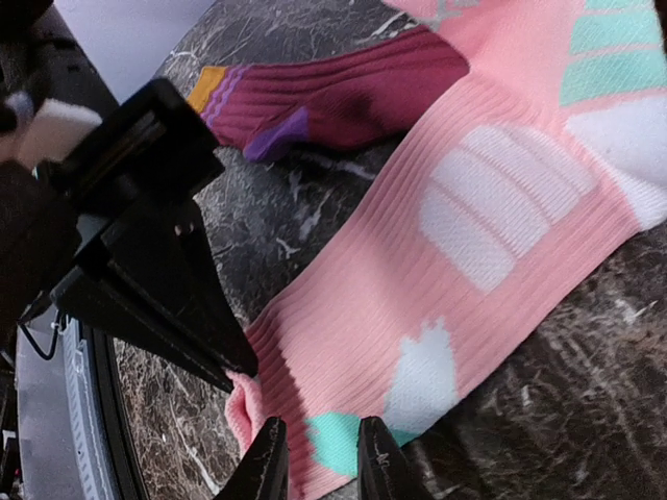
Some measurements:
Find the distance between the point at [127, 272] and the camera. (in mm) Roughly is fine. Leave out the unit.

99

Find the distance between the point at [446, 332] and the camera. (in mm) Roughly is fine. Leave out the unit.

101

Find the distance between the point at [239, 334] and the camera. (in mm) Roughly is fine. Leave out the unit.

137

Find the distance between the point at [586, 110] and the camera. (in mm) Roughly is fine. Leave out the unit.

86

